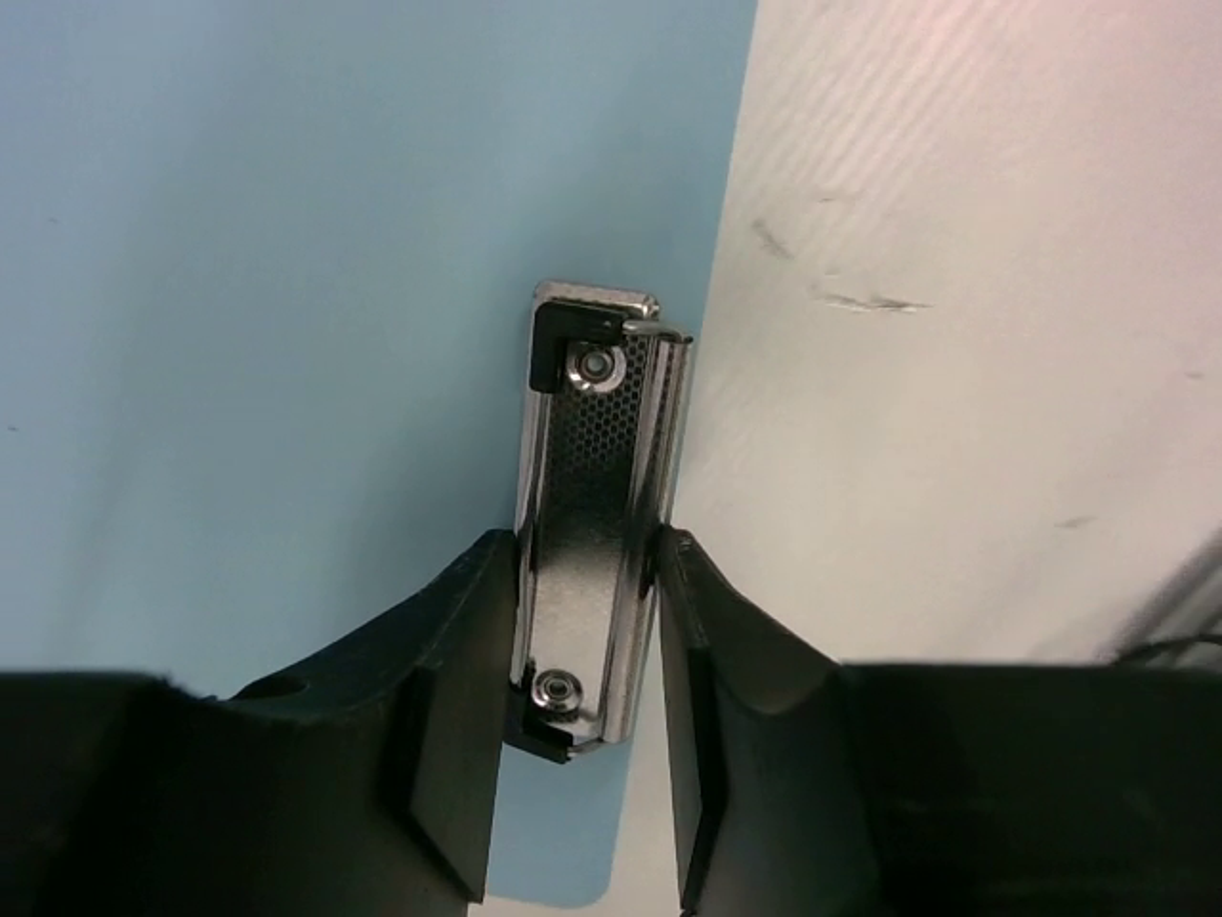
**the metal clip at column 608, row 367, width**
27mm.

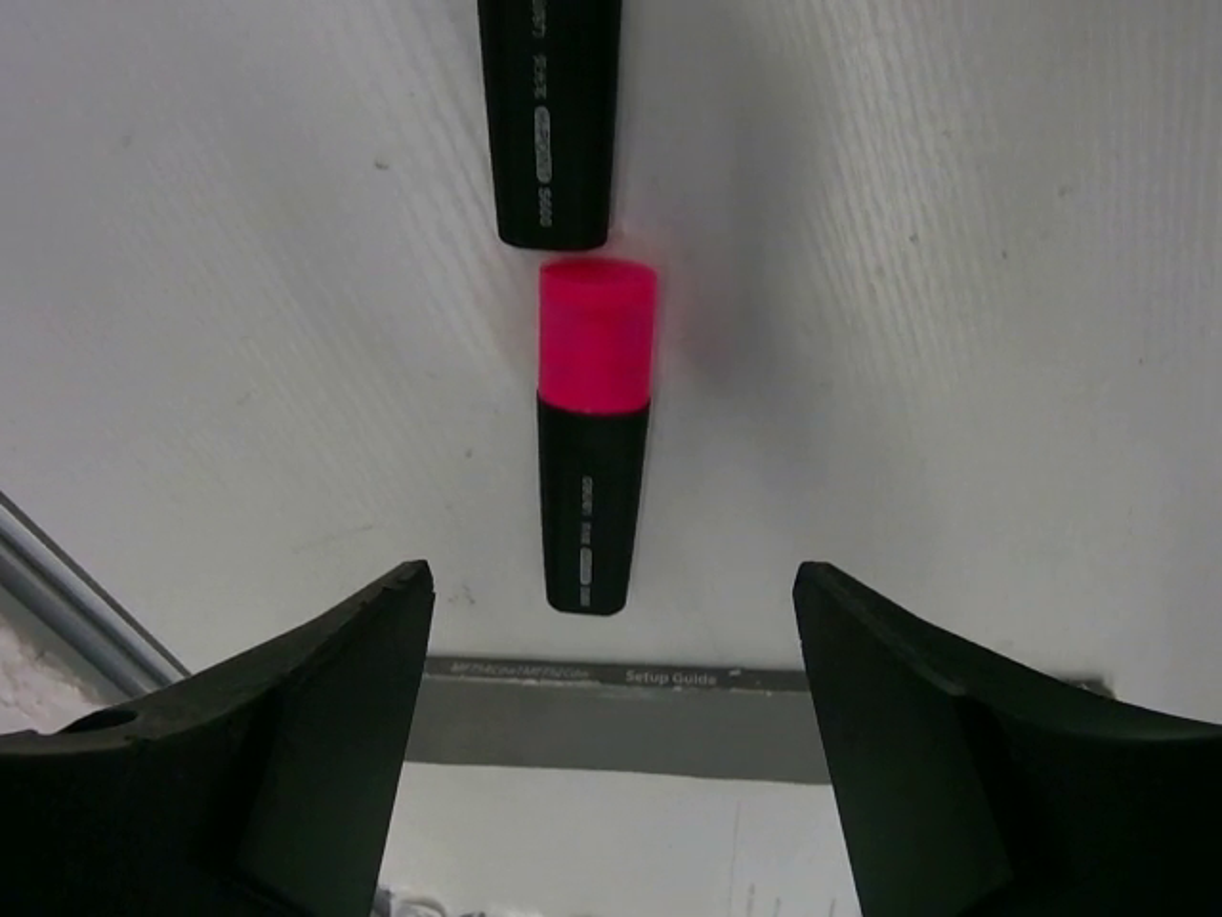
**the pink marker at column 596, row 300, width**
27mm.

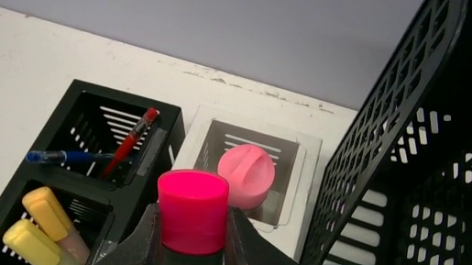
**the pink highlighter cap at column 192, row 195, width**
24mm.

